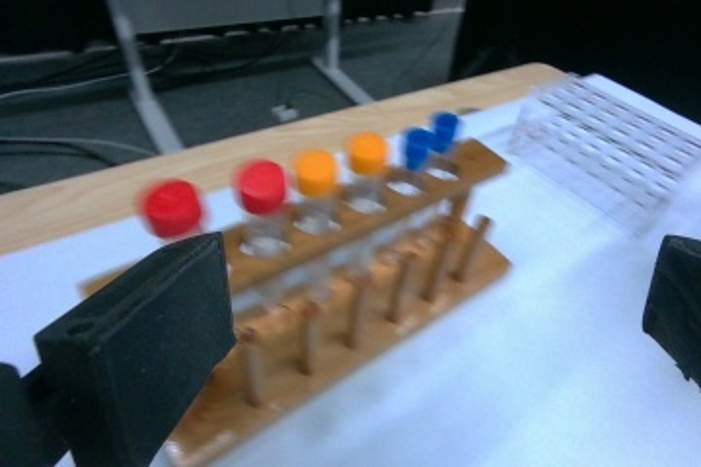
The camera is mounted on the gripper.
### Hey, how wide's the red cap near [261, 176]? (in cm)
1.8

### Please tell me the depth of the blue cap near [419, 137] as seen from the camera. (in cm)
22.1

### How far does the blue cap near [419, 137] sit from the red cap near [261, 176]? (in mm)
88

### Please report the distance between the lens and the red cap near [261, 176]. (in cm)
16.8

